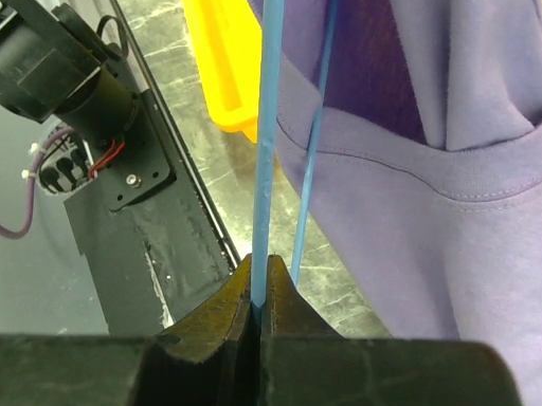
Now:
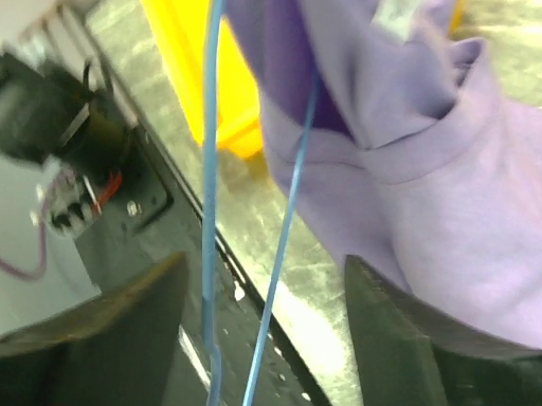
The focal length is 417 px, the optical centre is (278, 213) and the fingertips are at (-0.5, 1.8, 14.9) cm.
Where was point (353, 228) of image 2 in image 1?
[377, 240]
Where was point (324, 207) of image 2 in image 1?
[344, 210]
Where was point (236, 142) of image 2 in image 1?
[250, 127]
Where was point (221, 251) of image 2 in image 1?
[219, 236]
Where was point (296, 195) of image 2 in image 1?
[311, 189]
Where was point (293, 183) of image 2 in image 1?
[307, 174]
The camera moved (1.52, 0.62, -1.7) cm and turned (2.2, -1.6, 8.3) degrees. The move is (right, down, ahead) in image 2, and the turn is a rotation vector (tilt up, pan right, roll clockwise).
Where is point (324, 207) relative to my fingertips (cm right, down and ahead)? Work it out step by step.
In image 1: (344, 210)
Lens distortion: small
Without the rotation = (344, 210) rotated by (-2.2, 1.6, -8.3) degrees = (356, 216)
Shift in x = 356 − 324 = 32 px
Pixels from centre = 356 − 278 = 78 px
Depth = (focal length × move right − pixels from centre × move ahead) / shift = (417 × 1.52 − 78 × (-1.7)) / 32 = (633.84 − (-132.6)) / 32 = 766.44 / 32 = 24.0 cm
Right of the camera = (x − centre x) × depth / focal length = (324 − 278) × 24.0 / 417 = 2.6 cm
Down from the camera = (y − centre y) × depth / focal length = (207 − 213) × 24.0 / 417 = -0.3 cm
From the fingertips = (right, down, depth) − fingertips = (2.6, -0.3, 24.0) − (-0.5, 1.8, 14.9) = (3.1, -2.1, 9.1) cm
If I closed now, would that point be between the fingertips? no
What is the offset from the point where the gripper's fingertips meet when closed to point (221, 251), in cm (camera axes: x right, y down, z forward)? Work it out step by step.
In image 1: (219, 236)
Lens distortion: small
Without the rotation = (219, 236) rotated by (-2.2, 1.6, -8.3) degrees = (236, 259)
Shift in x = 236 − 221 = 15 px
Pixels from centre = 236 − 278 = -42 px
Depth = (focal length × move right − pixels from centre × move ahead) / shift = (417 × 1.52 − (-42) × (-1.7)) / 15 = (633.84 − 71.4) / 15 = 562.44 / 15 = 37.5 cm
Right of the camera = (x − centre x) × depth / focal length = (221 − 278) × 37.5 / 417 = -5.1 cm
Down from the camera = (y − centre y) × depth / focal length = (251 − 213) × 37.5 / 417 = 3.4 cm
From the fingertips = (right, down, depth) − fingertips = (-5.1, 3.4, 37.5) − (-0.5, 1.8, 14.9) = (-4.6, 1.6, 22.6) cm
If I closed now, would that point be between the fingertips? no
